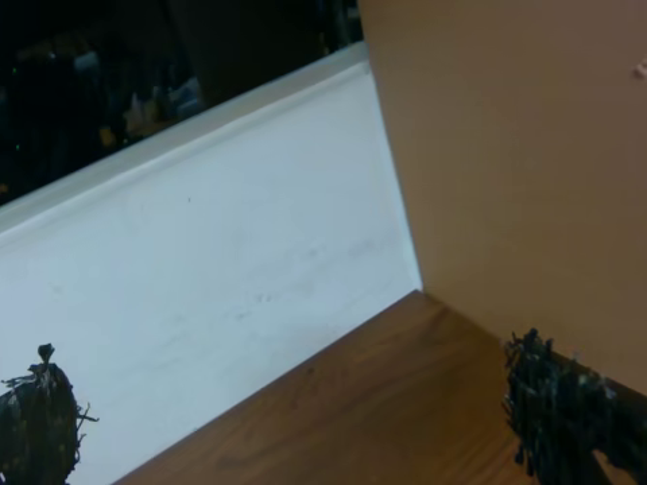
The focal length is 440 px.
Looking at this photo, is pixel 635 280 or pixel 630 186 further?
pixel 635 280

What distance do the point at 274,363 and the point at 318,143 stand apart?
31.5 cm

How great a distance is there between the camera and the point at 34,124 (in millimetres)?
1200

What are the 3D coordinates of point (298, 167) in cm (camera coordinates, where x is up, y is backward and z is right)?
(9.1, -53.5, -3.2)

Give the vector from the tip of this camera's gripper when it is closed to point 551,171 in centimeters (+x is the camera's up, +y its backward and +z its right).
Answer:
(9.5, -30.1, 20.5)

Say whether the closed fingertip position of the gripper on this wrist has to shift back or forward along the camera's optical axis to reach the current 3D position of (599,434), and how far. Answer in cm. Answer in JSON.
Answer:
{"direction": "back", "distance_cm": 2.1}

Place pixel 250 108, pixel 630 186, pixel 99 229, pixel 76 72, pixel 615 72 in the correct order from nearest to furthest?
pixel 615 72 < pixel 630 186 < pixel 99 229 < pixel 250 108 < pixel 76 72

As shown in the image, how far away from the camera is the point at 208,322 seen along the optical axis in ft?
1.791

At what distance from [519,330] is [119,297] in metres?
0.475

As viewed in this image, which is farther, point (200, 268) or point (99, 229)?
point (200, 268)

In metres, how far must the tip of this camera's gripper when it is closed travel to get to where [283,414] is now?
0.532

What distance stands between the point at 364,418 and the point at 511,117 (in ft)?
1.244

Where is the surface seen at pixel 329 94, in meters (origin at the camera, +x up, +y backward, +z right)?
(0.175, -0.521, 0.006)

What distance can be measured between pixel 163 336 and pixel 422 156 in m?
0.382

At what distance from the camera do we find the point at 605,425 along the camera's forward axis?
7.3 cm

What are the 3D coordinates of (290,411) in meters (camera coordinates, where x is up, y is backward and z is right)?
(-0.228, -0.588, -0.045)

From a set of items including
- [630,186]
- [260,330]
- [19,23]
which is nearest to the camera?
[630,186]

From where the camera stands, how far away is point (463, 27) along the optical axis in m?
0.392

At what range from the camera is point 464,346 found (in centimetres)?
60.2

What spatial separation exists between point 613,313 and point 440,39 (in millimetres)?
296

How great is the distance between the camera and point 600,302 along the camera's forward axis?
427mm

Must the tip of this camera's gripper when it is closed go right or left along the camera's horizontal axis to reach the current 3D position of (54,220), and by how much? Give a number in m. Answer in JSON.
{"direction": "left", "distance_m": 0.254}

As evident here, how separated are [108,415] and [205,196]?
0.302m

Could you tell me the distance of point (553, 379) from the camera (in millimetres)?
83

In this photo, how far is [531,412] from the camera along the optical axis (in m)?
0.085

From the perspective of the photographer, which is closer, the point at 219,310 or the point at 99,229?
the point at 99,229

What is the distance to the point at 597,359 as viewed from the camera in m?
0.469
